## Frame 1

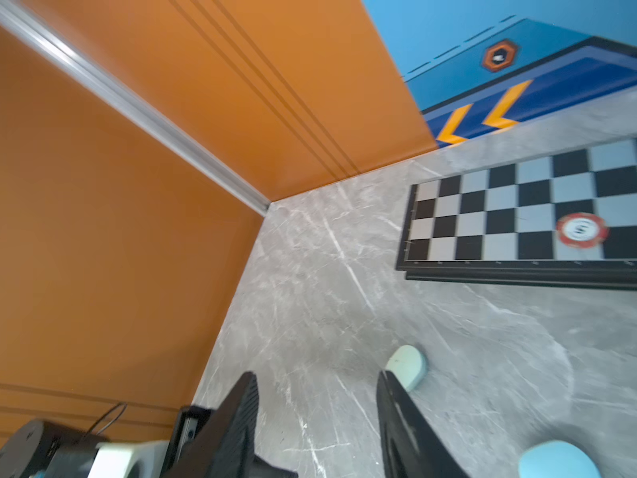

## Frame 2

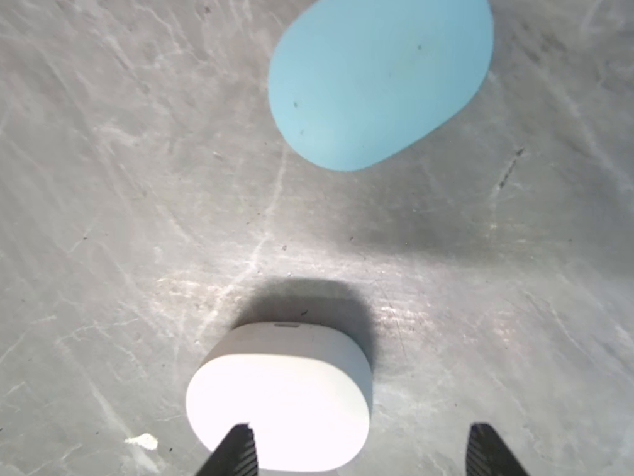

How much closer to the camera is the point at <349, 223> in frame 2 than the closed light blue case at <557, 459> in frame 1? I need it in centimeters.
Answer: 10
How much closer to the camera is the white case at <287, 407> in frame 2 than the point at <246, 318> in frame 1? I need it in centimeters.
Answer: 57
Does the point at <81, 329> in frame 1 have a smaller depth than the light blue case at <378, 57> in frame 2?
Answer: Nope
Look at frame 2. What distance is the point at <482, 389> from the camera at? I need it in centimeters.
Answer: 15
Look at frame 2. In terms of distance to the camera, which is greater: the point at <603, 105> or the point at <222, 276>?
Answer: point at <222, 276>
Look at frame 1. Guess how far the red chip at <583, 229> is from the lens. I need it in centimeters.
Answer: 29
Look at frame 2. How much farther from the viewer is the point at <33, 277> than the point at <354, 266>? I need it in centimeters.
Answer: 3
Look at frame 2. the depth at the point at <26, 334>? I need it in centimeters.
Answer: 18
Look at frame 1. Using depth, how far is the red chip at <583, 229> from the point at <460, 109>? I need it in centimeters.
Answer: 28
